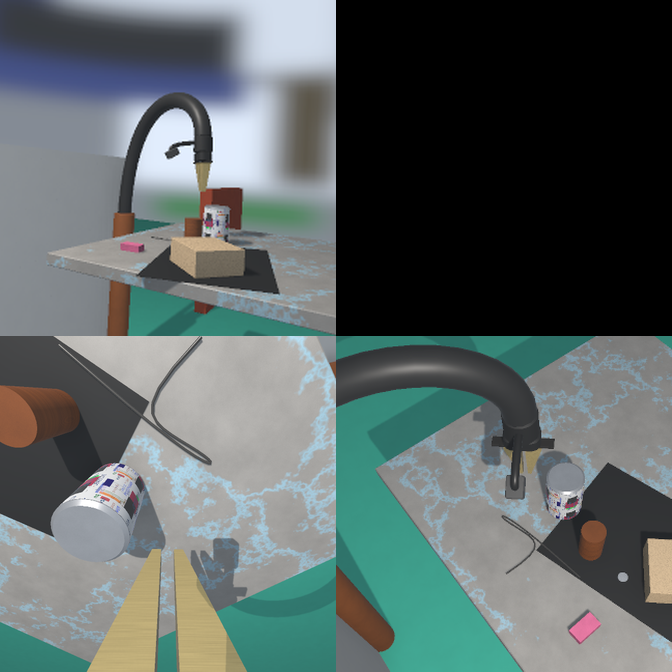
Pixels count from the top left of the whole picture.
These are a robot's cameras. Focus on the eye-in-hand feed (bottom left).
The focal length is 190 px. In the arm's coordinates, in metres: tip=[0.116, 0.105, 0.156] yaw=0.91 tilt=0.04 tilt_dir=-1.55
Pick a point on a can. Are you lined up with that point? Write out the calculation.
Can: at (100, 514)
Going straight down, the gripper lands at: (171, 477)
Error right in the picture ≈ -0.059 m
Error up in the picture ≈ 0.010 m (as if seen from straight overhead; perspective puts the point's pixel below the landing spot)
Picture right, in the arm's axes = (cos(yaw), sin(yaw)) = (cos(0.91), sin(0.91)) = (0.614, 0.790)
Picture up, in the arm's axes = (-sin(yaw), cos(yaw)) = (-0.790, 0.614)
Move = error right · picture right + error up · picture up = -0.059 · (0.614, 0.790) + 0.010 · (-0.790, 0.614) = (-0.044, -0.040) m
New position = tip + move = (0.116, 0.105) + (-0.044, -0.040) = (0.072, 0.065) m
Length of the move = √((-0.044)² + (-0.040)²) = 0.059 m
Lined up (within 0.02 m)? 0.059 ≥ 0.02, so no
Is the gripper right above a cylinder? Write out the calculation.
Cylinder: at (35, 414)
Going straight down, the gripper lands at: (171, 477)
Error right in the picture ≈ -0.111 m
Error up in the picture ≈ 0.084 m
Picture right, in the arm's axes = (cos(yaw), sin(yaw)) = (cos(0.91), sin(0.91)) = (0.614, 0.790)
Picture up, in the arm's axes = (-sin(yaw), cos(yaw)) = (-0.790, 0.614)
Move = error right · picture right + error up · picture up = -0.111 · (0.614, 0.790) + 0.084 · (-0.790, 0.614) = (-0.135, -0.036) m
New position = tip + move = (0.116, 0.105) + (-0.135, -0.036) = (-0.019, 0.069) m
Length of the move = √((-0.135)² + (-0.036)²) = 0.140 m
Lined up (within 0.02 m)? 0.140 ≥ 0.02, so no
